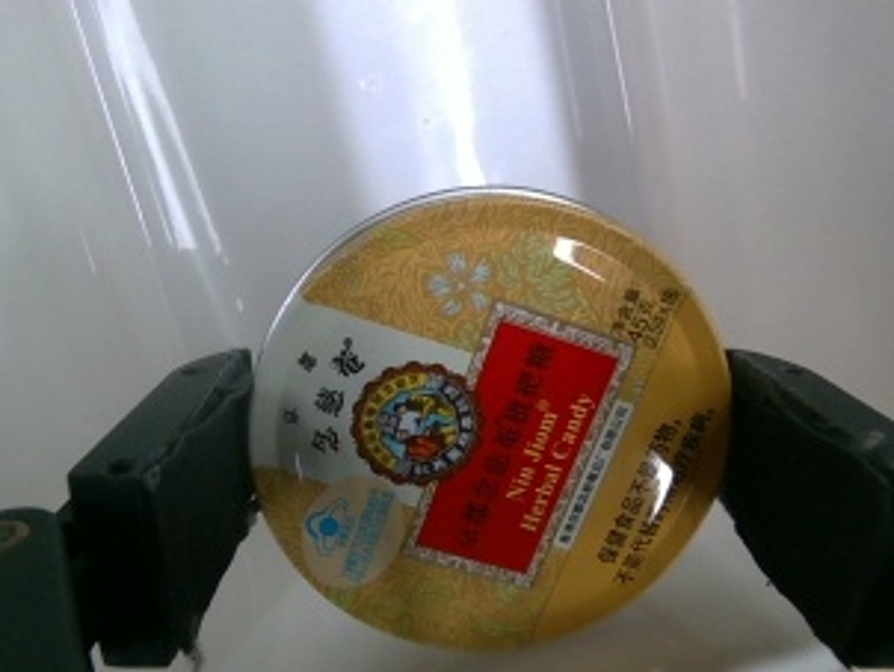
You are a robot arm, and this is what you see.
How far is the round candy tin at x=489, y=418 from me, looking through this camera? No need to be exact. -> 78 millimeters
How wide is the round candy tin at x=489, y=418 where the fingers would close on it? No need to be exact. -> 59 millimeters
